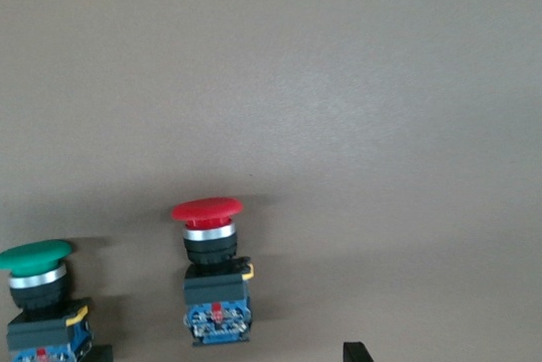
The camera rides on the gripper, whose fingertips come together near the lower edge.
The green-capped twin near (40, 309): how far in front of the fingers, along the direction the hand points in millimetres? Reply in plain English.
The axial distance from the jaws to the green-capped twin near (40, 309) is 55 mm.
Which direction, left or right, aligns the end effector with the green-capped twin near (40, 309)? Reply in plain English.
For alignment with the green-capped twin near (40, 309), the direction of travel is left.
